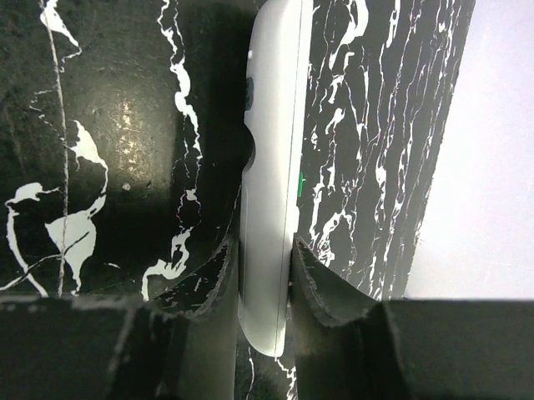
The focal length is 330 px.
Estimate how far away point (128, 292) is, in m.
0.126
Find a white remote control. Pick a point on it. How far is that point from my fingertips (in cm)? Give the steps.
Where the fingertips would meet: pixel (266, 246), depth: about 14.9 cm
White remote control: pixel (271, 125), depth: about 11.1 cm
Ahead = object depth - fingertip depth = 11.1 - 14.9 = -3.8 cm
Right of the fingertips: about 0.2 cm
Down from the fingertips: about -4.6 cm
Distance = sqrt(ahead^2 + right^2 + down^2) = sqrt((-3.8)^2 + 0.2^2 + (-4.6)^2) = 6.0 cm
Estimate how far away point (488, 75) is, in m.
0.408
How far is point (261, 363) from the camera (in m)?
0.222
